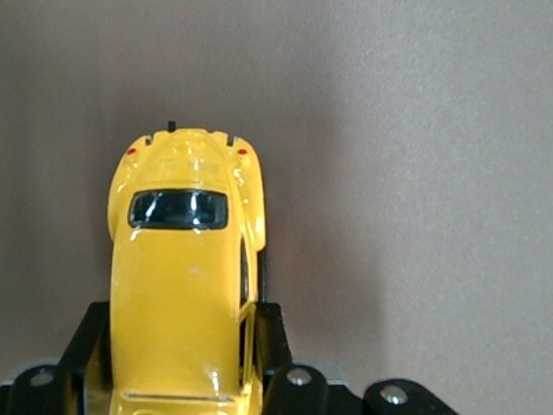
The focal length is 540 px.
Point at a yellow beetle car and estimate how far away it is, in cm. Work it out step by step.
Position in the image: (187, 209)
Endpoints: (111, 289), (257, 289)
Apparent size = 257 - 111 = 146 px
Physical size ≈ 4.0 cm
Distance from the camera = focal length · physical size / apparent size = 540 · 4.0 / 146 = 14.8 cm
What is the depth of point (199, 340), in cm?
13.5
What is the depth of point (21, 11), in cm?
17.4
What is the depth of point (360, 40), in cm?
16.1
